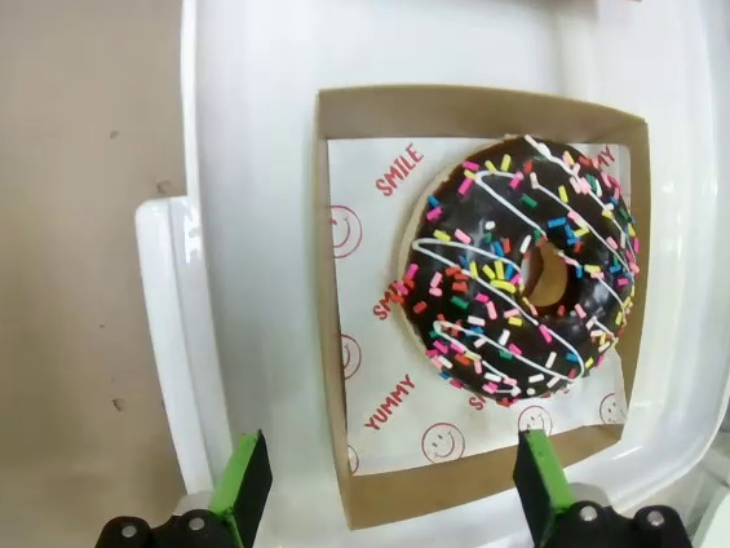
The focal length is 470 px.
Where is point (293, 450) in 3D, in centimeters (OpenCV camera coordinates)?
(-2.7, 6.6, 16.7)

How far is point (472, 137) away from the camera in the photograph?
0.520ft

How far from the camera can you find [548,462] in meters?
0.110

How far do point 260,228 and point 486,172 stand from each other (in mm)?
74

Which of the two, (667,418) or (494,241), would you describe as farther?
(667,418)

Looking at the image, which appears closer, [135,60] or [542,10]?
[135,60]

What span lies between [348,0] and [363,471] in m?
0.169

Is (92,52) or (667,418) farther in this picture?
(667,418)

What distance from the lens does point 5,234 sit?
12.3cm

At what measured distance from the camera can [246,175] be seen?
146 mm

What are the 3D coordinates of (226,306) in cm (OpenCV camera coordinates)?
(-4.6, 1.1, 15.3)

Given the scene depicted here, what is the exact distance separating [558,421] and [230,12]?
19.9 cm

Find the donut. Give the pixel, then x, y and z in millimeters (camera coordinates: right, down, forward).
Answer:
[478, 263], at (35, -4, 141)

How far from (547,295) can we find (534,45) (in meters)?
0.094

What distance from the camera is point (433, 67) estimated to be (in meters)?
0.151

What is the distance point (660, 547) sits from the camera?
7.2cm

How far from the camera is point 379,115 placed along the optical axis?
14.1cm

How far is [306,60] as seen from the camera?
0.143 metres
